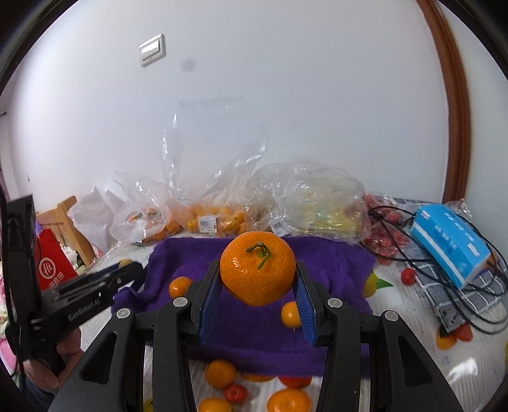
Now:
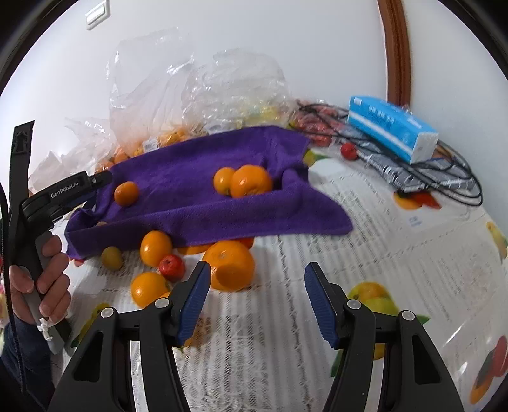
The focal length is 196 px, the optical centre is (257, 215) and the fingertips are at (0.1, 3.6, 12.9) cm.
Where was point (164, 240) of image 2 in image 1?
[228, 368]
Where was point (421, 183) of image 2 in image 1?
[462, 319]
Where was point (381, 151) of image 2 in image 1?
[436, 277]
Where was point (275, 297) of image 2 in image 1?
out of view
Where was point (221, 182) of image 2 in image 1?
[289, 316]
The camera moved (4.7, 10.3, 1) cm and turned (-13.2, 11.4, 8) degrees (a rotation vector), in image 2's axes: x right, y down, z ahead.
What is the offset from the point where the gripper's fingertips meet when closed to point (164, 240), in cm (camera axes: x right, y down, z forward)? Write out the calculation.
Same point in image 1: (228, 368)
Lens distortion: too large to triangulate
Estimated depth ≈ 16.8 cm
Right of the camera ≈ -8.7 cm
Down from the camera ≈ 2.3 cm
From the fingertips = (right, down, depth) - fingertips = (-8.7, 2.3, 16.8) - (0.1, 3.6, 12.9) = (-8.8, -1.3, 3.9) cm
Is that point where the fingertips would close? no
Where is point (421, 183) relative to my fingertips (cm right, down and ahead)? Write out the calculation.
Same point in image 1: (462, 319)
Lens distortion: too large to triangulate
Estimated depth ≈ 17.6 cm
Right of the camera ≈ 20.2 cm
Down from the camera ≈ -4.0 cm
From the fingertips = (right, down, depth) - fingertips = (20.2, -4.0, 17.6) - (0.1, 3.6, 12.9) = (20.1, -7.6, 4.7) cm
Is that point where the fingertips would close? no
